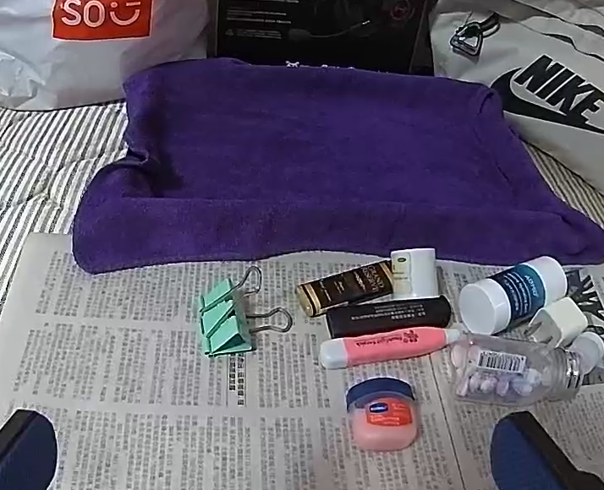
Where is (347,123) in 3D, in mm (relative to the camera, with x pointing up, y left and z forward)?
(114, -43, 477)

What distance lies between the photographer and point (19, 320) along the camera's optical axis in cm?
28.5

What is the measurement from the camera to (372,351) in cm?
29.3

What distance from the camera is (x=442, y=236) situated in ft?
1.164

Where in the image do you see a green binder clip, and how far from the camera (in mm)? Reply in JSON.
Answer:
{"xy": [230, 322], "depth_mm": 289}

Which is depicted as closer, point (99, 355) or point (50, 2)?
point (99, 355)

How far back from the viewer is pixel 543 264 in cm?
32.7

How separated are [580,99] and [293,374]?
0.377 meters

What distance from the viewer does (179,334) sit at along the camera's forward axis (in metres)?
0.299

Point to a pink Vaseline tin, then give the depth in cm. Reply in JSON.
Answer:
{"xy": [384, 414], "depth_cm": 25.3}

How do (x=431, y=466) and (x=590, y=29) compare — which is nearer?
(x=431, y=466)

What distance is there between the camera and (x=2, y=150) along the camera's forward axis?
1.346 ft

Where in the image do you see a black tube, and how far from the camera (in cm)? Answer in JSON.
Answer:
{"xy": [388, 313], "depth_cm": 31.3}

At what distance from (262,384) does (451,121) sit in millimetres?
342

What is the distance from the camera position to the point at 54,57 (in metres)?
0.408

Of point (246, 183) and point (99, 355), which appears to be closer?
point (99, 355)

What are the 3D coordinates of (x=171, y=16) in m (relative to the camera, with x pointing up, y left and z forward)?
(0.207, 0.115, 0.425)

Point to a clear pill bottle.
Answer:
(511,370)

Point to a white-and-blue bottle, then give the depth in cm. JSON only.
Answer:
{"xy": [511, 291], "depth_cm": 30.8}

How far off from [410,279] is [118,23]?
317 millimetres

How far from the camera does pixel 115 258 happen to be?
0.323m

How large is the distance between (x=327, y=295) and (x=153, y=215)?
4.78 inches

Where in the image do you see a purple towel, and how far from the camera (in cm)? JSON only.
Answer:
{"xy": [326, 160], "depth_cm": 43.1}
